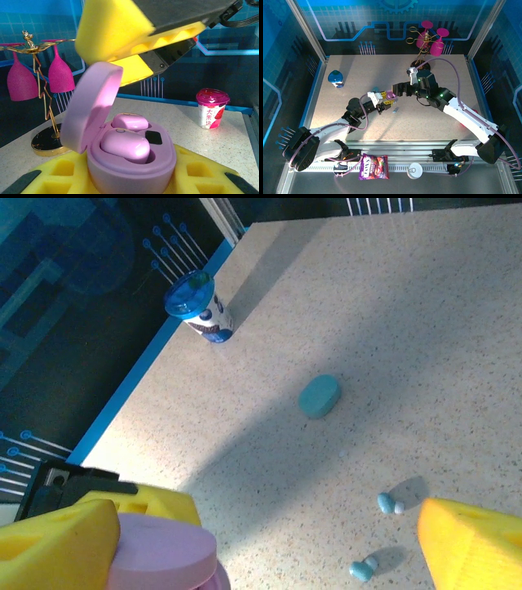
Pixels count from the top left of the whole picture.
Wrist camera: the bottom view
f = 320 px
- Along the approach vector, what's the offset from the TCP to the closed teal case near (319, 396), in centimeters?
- Approx. 29.8cm.
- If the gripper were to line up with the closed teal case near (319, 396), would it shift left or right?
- For the closed teal case near (319, 396), it's right.
